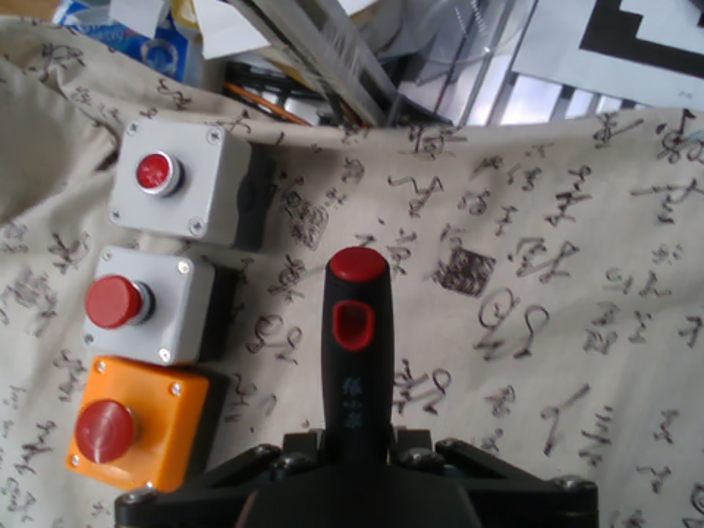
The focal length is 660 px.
How far is the spot at column 213, row 123 from where the picture was taken?
47.3 centimetres
What's the depth of the spot at column 187, row 452 in this frame?
45.2 centimetres
Roughly how far is the spot at column 187, row 452 from the spot at column 236, row 323 in the actual scene?
9.7 centimetres
How far is the spot at column 236, row 323 from me, looking through this camera?
49.6 centimetres
I want to know how far the spot at column 363, row 225 is from the camera.
47.5 centimetres
